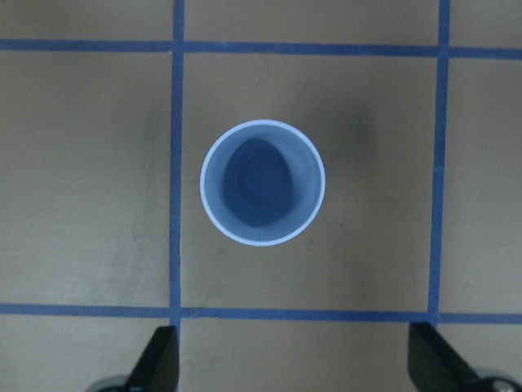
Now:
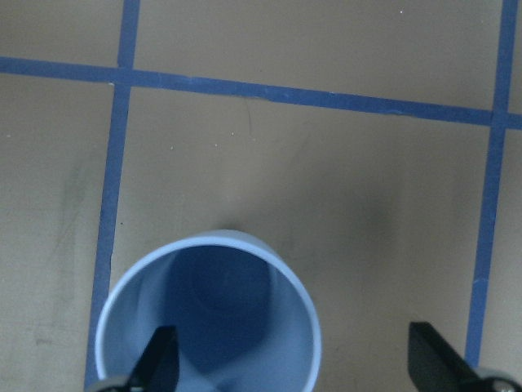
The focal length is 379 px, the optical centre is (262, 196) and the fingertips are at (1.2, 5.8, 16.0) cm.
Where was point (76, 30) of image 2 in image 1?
[142, 16]
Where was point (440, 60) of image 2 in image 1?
[398, 13]
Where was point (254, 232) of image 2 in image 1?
[276, 147]
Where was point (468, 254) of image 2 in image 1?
[428, 150]
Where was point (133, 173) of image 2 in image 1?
[190, 114]
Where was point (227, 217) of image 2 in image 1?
[258, 139]
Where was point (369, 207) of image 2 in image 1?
[355, 123]
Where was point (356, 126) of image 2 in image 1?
[342, 66]
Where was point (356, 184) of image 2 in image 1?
[345, 108]
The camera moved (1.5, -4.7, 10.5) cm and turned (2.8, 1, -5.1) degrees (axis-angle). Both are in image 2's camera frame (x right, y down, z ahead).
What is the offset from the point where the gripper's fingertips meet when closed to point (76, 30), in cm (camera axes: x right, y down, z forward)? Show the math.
Match in image 1: (142, 16)
Lens distortion: small
With the camera's turn undone = (142, 16) rotated by (-2.8, -1, 5.1) degrees = (153, 27)
Disparity in x = 153 - 76 = 77 px
Pixels from centre = 153 - 262 = -109 px
Depth = (focal length * move right - pixels from centre * move ahead) / disparity = (379 * 1.5 - (-109) * 10.5) / 77 = (568.5 - (-1144.5)) / 77 = 1713 / 77 = 22.2 cm
Right of the camera = (x - centre x) * depth / focal length = (76 - 262) * 22.2 / 379 = -10.9 cm
Down from the camera = (y - centre y) * depth / focal length = (30 - 196) * 22.2 / 379 = -9.7 cm
Offset = (right, down, depth) - fingertips = (-10.9, -9.7, 22.2) - (1.2, 5.8, 16.0) = (-12.1, -15.5, 6.2) cm
Between the fingers? no
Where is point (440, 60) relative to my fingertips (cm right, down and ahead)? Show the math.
Match in image 1: (398, 13)
Lens distortion: small
With the camera's turn undone = (398, 13) rotated by (-2.8, -1, 5.1) degrees = (402, 48)
Disparity in x = 402 - 440 = -38 px
Pixels from centre = 402 - 262 = 140 px
Depth = (focal length * move right - pixels from centre * move ahead) / disparity = (379 * 1.5 - 140 * 10.5) / (-38) = (568.5 - 1470) / (-38) = -901.5 / (-38) = 23.7 cm
Right of the camera = (x - centre x) * depth / focal length = (440 - 262) * 23.7 / 379 = 11.1 cm
Down from the camera = (y - centre y) * depth / focal length = (60 - 196) * 23.7 / 379 = -8.5 cm
Offset = (right, down, depth) - fingertips = (11.1, -8.5, 23.7) - (1.2, 5.8, 16.0) = (9.9, -14.3, 7.7) cm
Between the fingers? no
